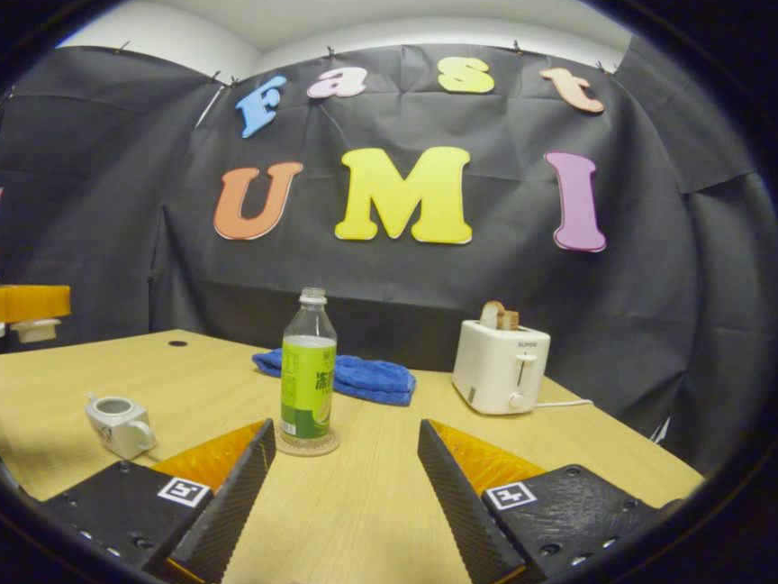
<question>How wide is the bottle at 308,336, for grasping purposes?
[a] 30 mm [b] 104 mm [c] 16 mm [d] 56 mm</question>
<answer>d</answer>
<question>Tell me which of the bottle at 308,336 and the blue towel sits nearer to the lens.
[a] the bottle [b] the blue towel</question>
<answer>a</answer>
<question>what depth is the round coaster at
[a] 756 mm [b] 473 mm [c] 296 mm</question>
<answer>c</answer>
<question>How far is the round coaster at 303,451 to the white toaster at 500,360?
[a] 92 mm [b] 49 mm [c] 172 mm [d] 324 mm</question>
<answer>d</answer>
